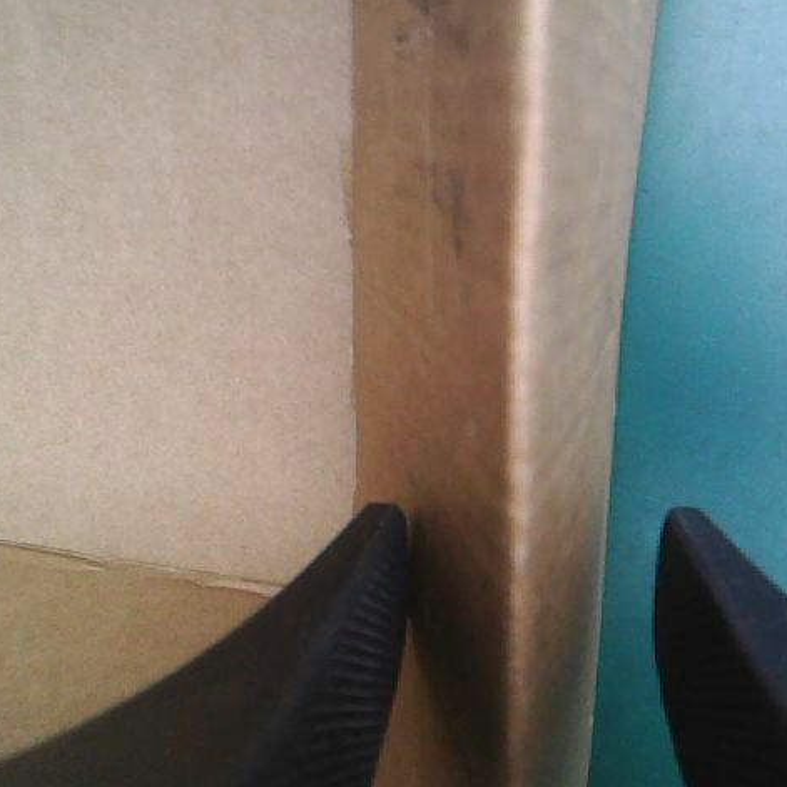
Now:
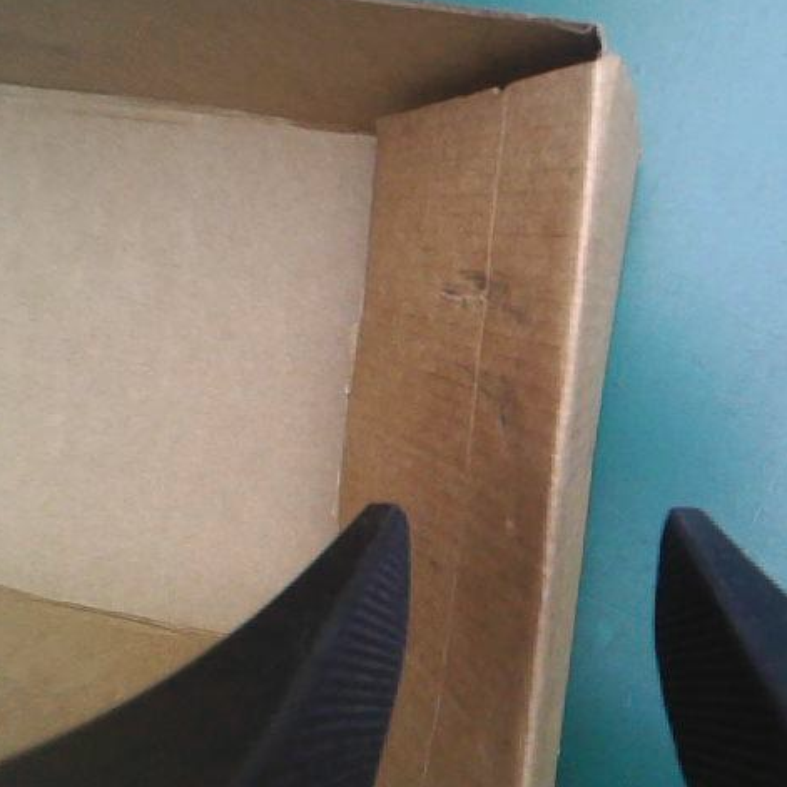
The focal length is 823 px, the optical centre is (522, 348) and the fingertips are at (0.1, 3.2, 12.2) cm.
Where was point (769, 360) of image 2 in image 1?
out of view
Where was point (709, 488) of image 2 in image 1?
out of view
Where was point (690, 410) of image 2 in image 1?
[759, 215]
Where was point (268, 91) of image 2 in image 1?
out of view
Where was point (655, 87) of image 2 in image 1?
out of view
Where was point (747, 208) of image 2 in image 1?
out of view
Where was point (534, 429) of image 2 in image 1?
[486, 256]
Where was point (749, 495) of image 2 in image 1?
out of view
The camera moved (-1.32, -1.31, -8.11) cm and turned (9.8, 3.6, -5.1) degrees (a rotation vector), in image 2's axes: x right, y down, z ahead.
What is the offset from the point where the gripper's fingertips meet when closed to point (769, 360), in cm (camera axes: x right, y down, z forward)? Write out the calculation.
Same point in image 1: out of view, so can't triangulate
Estimated depth ≈ 25.9 cm
Right of the camera = (x − centre x) × depth ÷ focal length = (769 − 522) × 25.9 ÷ 823 = 7.8 cm
Down from the camera = (y − centre y) × depth ÷ focal length = (360 − 348) × 25.9 ÷ 823 = 0.4 cm
From the fingertips = (right, down, depth) − fingertips = (7.8, 0.4, 25.9) − (0.1, 3.2, 12.2) = (7.7, -2.8, 13.7) cm
Would the fingertips close on that exact spot? no
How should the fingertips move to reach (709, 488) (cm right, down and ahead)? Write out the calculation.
Same point in image 1: out of view, so can't triangulate
Estimated depth ≈ 26.0 cm
Right of the camera = (x − centre x) × depth ÷ focal length = (709 − 522) × 26.0 ÷ 823 = 5.9 cm
Down from the camera = (y − centre y) × depth ÷ focal length = (488 − 348) × 26.0 ÷ 823 = 4.4 cm
From the fingertips = (right, down, depth) − fingertips = (5.9, 4.4, 26.0) − (0.1, 3.2, 12.2) = (5.8, 1.2, 13.8) cm
Would the fingertips close on that exact spot? no
